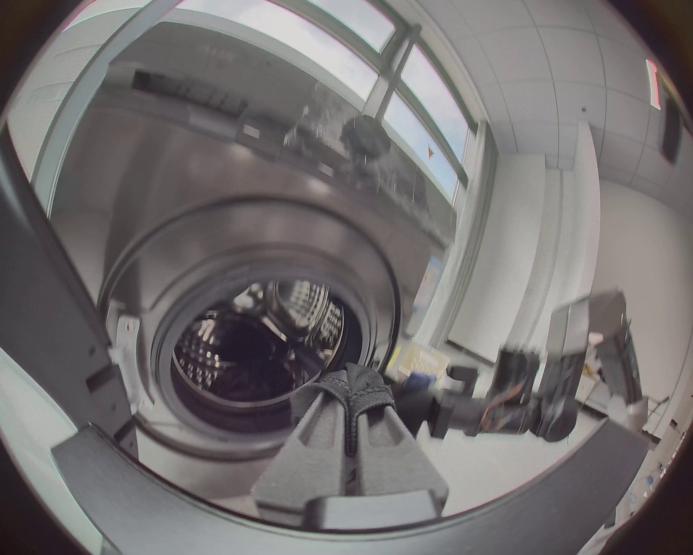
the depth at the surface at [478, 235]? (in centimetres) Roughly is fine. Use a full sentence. The surface at [478, 235] sits 189 cm from the camera.
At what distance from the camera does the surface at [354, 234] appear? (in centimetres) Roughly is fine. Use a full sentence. From where the picture was taken, the surface at [354, 234] is about 23 cm away.
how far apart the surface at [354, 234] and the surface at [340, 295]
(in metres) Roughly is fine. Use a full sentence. From the surface at [354, 234] to the surface at [340, 295] it is 0.08 m.
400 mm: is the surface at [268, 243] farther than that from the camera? no
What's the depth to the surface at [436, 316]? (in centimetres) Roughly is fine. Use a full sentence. The surface at [436, 316] has a depth from the camera of 176 cm.
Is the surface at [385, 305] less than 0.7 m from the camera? yes
